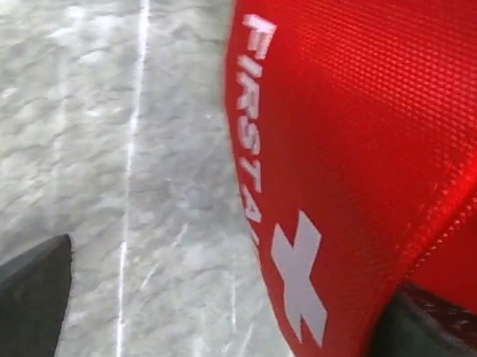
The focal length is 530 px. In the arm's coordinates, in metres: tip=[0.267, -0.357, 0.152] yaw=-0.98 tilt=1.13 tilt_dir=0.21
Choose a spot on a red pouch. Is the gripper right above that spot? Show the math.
Red pouch: at (425, 59)
Where the gripper would land: (41, 248)
Gap right in the image: about 0.007 m
Gap up in the image: about 0.040 m
Image right, in the arm's axes = (cos(yaw), sin(yaw)) = (cos(-0.98), sin(-0.98)) = (0.557, -0.830)
Image up, in the arm's axes = (-sin(yaw), cos(yaw)) = (0.830, 0.557)
Move = gap right * image right + gap up * image up = 0.007 * (0.557, -0.830) + 0.040 * (0.830, 0.557) = (0.037, 0.016) m
Target = tip + move = (0.267, -0.357) + (0.037, 0.016) = (0.304, -0.341) m
Length of the move = sqrt(0.037^2 + 0.016^2) = 0.040 m
Lined up (within 0.02 m)? 0.040 >= 0.02, so no
